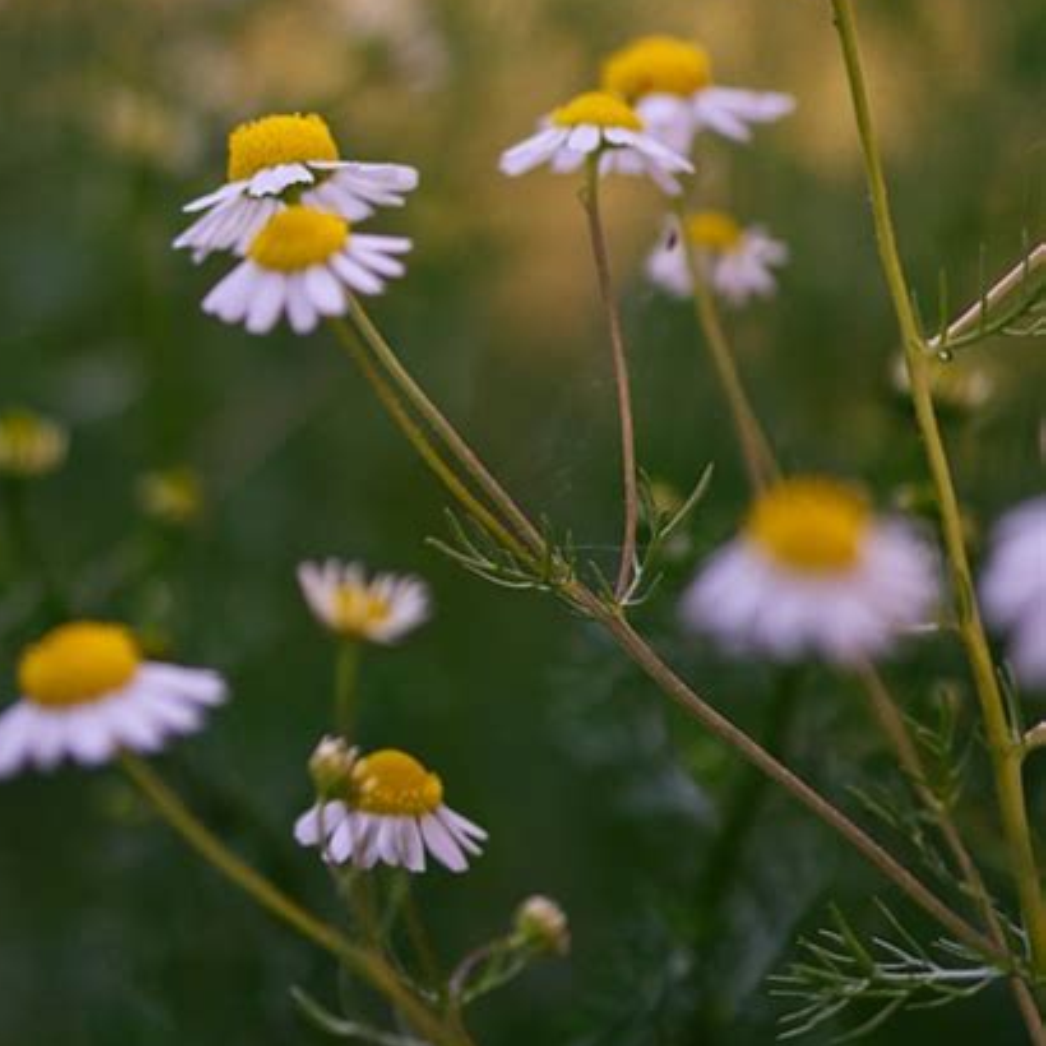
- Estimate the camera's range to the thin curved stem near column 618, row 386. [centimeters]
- 25.1 centimeters.
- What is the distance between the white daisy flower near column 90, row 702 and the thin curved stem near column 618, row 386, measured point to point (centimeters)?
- 4.6 centimeters.
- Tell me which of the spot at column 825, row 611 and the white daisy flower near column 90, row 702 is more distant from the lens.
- The white daisy flower near column 90, row 702.
